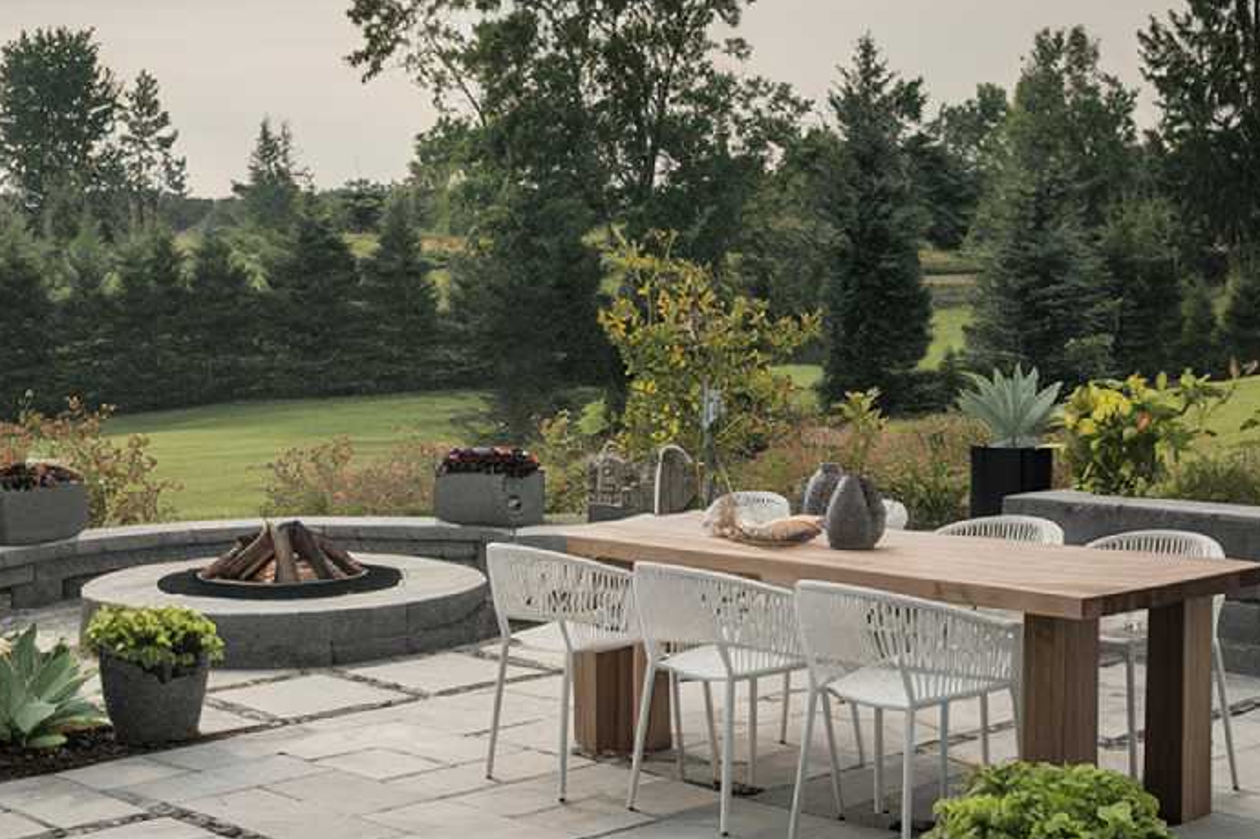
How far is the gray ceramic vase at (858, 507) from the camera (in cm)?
628.5
